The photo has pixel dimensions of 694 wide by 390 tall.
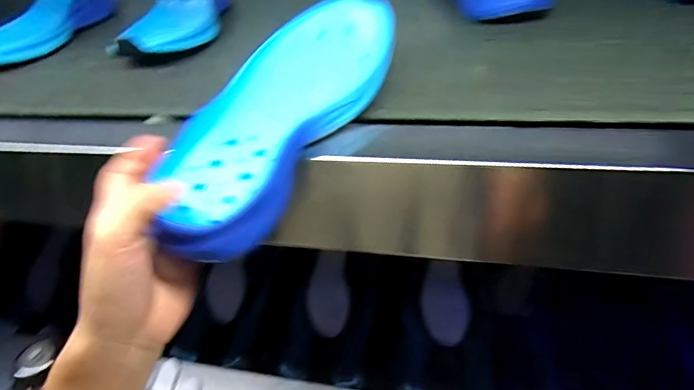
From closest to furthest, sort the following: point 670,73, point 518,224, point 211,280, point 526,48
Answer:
1. point 670,73
2. point 526,48
3. point 518,224
4. point 211,280

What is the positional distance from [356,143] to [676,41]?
311mm

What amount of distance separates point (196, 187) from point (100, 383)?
119 millimetres

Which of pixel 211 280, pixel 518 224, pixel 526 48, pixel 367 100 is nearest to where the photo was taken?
pixel 367 100

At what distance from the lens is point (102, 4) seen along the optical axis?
56.0 centimetres

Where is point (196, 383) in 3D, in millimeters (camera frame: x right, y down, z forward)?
(-223, 279, 574)

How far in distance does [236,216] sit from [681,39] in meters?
0.426

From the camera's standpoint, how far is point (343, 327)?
0.676 metres

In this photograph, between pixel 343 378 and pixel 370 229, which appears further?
pixel 370 229

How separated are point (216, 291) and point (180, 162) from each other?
524 millimetres

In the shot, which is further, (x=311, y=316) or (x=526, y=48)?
(x=311, y=316)

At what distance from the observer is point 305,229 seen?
2.407 feet

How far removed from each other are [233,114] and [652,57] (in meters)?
0.349

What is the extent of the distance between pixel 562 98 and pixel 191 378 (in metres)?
0.582

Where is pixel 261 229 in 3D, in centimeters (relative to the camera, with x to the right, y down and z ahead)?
(-5.2, 2.1, 24.0)

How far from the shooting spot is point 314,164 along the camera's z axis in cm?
69.9

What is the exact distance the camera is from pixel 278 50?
1.023ft

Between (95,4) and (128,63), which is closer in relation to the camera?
(128,63)

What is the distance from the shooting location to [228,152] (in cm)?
26.4

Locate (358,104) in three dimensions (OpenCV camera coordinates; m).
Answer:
(0.007, -0.064, 0.295)

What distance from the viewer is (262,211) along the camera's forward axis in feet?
0.779

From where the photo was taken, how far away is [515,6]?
1.377 ft

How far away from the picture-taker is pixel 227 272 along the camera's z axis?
72.9 cm
